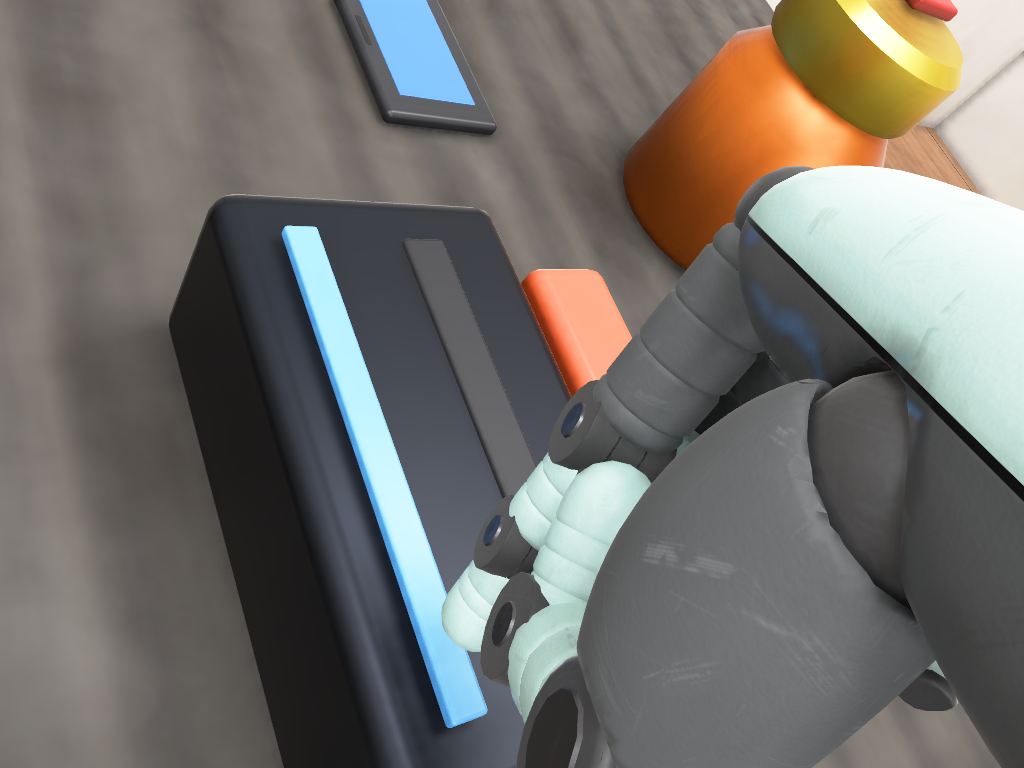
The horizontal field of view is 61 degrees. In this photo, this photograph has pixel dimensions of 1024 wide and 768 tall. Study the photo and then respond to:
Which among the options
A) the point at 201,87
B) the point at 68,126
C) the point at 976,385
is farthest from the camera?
the point at 201,87

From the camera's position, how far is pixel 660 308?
133 mm

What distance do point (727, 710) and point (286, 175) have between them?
32.3 centimetres

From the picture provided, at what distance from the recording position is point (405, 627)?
0.203 meters

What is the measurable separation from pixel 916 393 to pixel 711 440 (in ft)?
0.064

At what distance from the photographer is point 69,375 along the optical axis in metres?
0.267

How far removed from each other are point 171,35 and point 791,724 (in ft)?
1.246

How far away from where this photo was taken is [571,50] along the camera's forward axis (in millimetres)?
534

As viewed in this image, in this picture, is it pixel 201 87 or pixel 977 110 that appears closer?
pixel 201 87

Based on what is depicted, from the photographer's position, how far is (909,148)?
2931 mm

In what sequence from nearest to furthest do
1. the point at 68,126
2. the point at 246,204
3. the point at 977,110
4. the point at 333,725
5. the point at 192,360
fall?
the point at 333,725 → the point at 246,204 → the point at 192,360 → the point at 68,126 → the point at 977,110

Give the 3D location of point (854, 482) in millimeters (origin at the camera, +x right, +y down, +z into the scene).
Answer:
(29, 8, 72)

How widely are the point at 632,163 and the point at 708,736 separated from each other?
0.427m

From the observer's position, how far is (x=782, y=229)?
0.338 ft

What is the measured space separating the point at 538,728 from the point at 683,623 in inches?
1.24

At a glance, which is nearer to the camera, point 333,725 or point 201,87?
point 333,725

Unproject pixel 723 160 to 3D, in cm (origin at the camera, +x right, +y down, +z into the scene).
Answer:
(10.5, -11.0, 42.5)

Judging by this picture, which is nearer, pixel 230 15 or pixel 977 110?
pixel 230 15

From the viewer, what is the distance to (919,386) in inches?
2.77

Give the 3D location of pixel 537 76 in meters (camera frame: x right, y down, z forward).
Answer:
(0.015, -0.178, 0.498)

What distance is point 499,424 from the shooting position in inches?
9.74

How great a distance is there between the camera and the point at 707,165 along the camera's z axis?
0.431m

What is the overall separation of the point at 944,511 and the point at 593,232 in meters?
0.393
